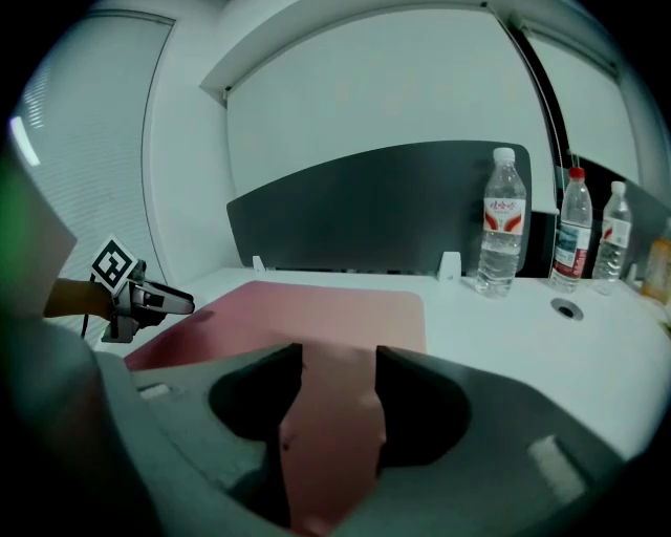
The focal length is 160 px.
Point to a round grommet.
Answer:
[566, 309]

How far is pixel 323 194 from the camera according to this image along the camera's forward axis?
1.053 ft

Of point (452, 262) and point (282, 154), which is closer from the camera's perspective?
point (452, 262)

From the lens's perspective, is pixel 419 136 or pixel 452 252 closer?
pixel 452 252

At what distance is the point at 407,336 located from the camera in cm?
17.6

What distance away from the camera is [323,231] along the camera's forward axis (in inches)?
14.06

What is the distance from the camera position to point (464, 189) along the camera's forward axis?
8.22 inches

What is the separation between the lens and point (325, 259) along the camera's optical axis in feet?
1.267

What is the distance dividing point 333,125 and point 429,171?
0.389 meters

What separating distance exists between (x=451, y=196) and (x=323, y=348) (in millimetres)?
309

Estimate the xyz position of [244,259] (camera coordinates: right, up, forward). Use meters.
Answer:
(-0.334, 0.024, 0.538)

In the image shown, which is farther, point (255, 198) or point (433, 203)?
point (255, 198)

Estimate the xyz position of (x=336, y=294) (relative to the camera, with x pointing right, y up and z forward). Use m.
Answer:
(0.001, -0.054, 0.299)

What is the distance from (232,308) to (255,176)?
1.949 feet

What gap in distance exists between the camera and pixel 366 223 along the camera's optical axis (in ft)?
1.013

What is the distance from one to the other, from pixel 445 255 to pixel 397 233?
0.324 ft

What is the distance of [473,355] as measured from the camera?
0.125 metres

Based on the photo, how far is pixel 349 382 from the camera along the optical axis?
134 millimetres
